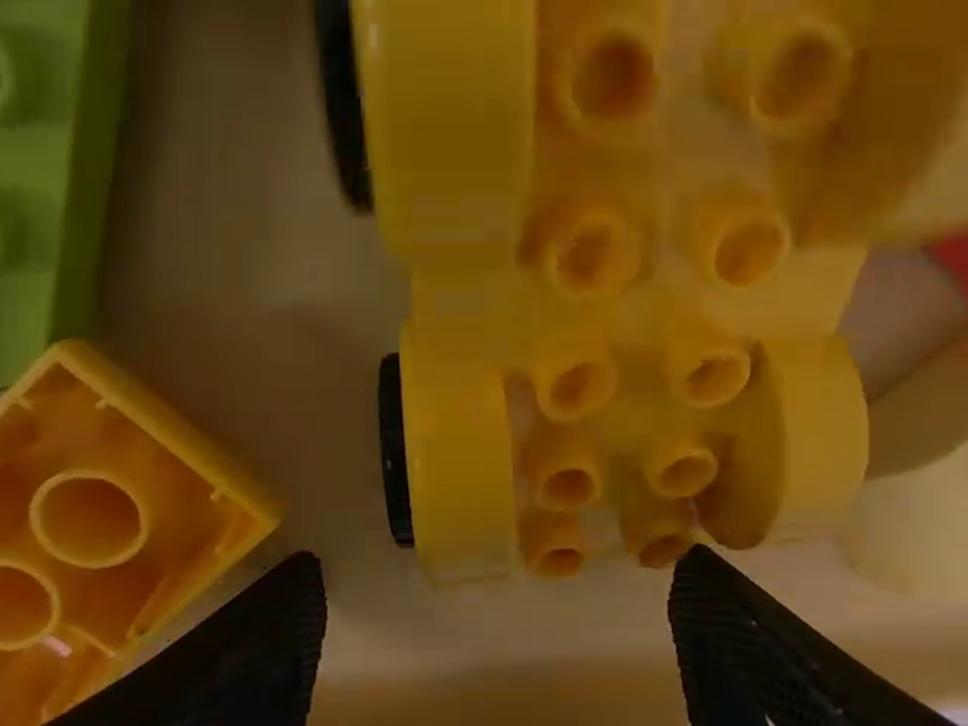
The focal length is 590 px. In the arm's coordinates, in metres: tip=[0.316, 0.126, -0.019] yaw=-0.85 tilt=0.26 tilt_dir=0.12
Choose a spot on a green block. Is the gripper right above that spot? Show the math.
Green block: at (53, 168)
Where the gripper would land: (490, 547)
Offset right in the picture ≈ -0.052 m
Offset up in the picture ≈ 0.063 m
Picture right, in the arm's axes = (cos(yaw), sin(yaw)) = (cos(-0.85), sin(-0.85)) = (0.660, -0.751)
Picture up, in the arm's axes = (-sin(yaw), cos(yaw)) = (0.751, 0.660)
Move = offset right * picture right + offset up * picture up = -0.052 * (0.660, -0.751) + 0.063 * (0.751, 0.660) = (0.013, 0.081) m
New position = tip + move = (0.316, 0.126) + (0.013, 0.081) = (0.329, 0.207) m
Length of the move = sqrt(0.013^2 + 0.081^2) = 0.082 m
Lined up (within 0.02 m)? 0.082 >= 0.02, so no
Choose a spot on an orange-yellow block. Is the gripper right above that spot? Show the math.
Orange-yellow block: at (91, 516)
Where the gripper would land: (490, 547)
Offset right in the picture ≈ -0.053 m
Offset up in the picture ≈ 0.021 m
Picture right, in the arm's axes = (cos(yaw), sin(yaw)) = (cos(-0.85), sin(-0.85)) = (0.660, -0.751)
Picture up, in the arm's axes = (-sin(yaw), cos(yaw)) = (0.751, 0.660)
Move = offset right * picture right + offset up * picture up = -0.053 * (0.660, -0.751) + 0.021 * (0.751, 0.660) = (-0.019, 0.054) m
New position = tip + move = (0.316, 0.126) + (-0.019, 0.054) = (0.297, 0.180) m
Length of the move = sqrt((-0.019)^2 + 0.054^2) = 0.057 m
Lined up (within 0.02 m)? 0.057 >= 0.02, so no
